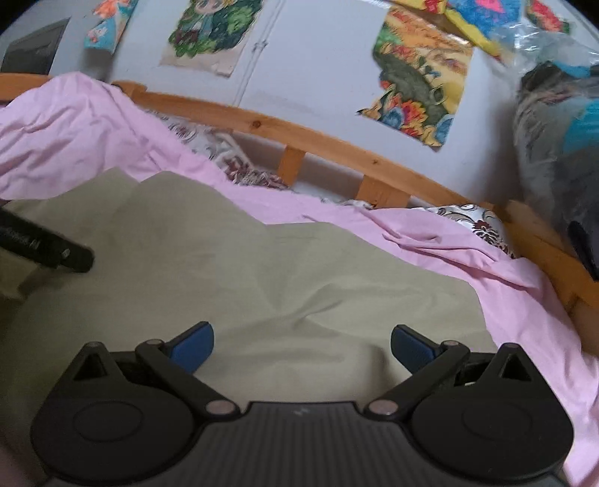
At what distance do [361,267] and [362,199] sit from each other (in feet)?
1.279

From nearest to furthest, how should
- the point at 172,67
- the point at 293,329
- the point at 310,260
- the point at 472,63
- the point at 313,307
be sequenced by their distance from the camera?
the point at 293,329 → the point at 313,307 → the point at 310,260 → the point at 472,63 → the point at 172,67

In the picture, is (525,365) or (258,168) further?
(258,168)

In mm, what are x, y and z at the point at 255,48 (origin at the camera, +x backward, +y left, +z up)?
(-556, 126, 554)

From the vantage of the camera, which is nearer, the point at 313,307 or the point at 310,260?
the point at 313,307

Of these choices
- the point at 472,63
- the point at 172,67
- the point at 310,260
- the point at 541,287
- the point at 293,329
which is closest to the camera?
the point at 293,329

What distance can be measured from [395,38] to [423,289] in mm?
660

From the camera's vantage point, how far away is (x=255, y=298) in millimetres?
197

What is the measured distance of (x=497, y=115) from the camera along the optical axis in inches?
21.25

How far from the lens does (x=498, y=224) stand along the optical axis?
44.4cm

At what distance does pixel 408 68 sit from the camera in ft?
1.760

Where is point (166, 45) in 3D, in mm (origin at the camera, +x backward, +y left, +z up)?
(-552, 406, 634)

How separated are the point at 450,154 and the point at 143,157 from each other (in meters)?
0.684

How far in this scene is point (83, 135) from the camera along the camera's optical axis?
0.297 m

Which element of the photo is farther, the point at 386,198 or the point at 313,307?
the point at 386,198

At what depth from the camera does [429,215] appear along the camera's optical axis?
0.453 metres

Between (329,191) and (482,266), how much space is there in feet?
1.259

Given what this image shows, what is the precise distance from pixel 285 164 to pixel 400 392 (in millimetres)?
592

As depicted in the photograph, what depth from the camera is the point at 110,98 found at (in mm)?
336

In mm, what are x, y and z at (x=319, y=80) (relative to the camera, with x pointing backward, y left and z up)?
(-579, -37, 446)

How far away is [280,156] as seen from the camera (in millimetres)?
605

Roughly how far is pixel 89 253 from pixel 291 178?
0.493 metres

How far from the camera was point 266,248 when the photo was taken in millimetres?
250
